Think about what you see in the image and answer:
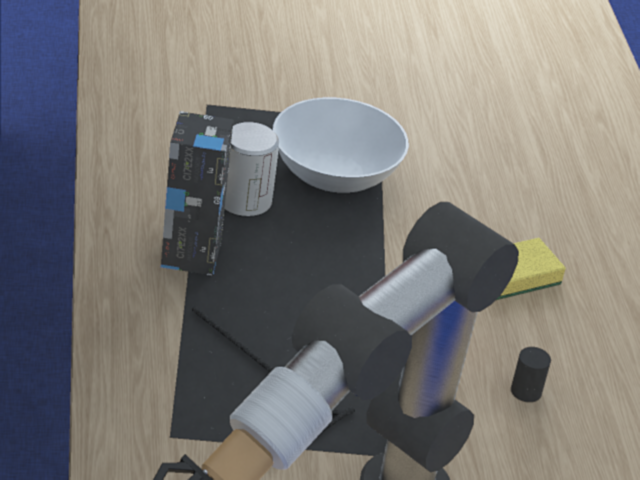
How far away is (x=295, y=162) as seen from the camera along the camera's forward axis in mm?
2282

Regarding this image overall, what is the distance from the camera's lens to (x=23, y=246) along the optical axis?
3.185m

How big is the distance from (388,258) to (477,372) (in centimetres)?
23.5

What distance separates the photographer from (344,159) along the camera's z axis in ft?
7.879

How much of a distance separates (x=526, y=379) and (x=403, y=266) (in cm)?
44.0

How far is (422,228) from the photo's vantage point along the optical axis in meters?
1.667

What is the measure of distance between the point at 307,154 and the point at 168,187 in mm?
354

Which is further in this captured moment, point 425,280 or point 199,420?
point 199,420

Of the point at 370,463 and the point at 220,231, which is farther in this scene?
the point at 220,231

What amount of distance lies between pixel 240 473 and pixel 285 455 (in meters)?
0.045

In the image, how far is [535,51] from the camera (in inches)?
106.51

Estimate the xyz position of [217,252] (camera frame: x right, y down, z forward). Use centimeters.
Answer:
(-13.4, 1.6, 218.9)

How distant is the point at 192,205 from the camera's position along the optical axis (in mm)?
2104

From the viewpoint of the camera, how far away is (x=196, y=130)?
2.074 metres

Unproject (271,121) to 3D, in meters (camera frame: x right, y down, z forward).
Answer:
(-0.071, -0.174, 2.462)

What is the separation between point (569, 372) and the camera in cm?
210.6

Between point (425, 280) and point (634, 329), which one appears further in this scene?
point (634, 329)
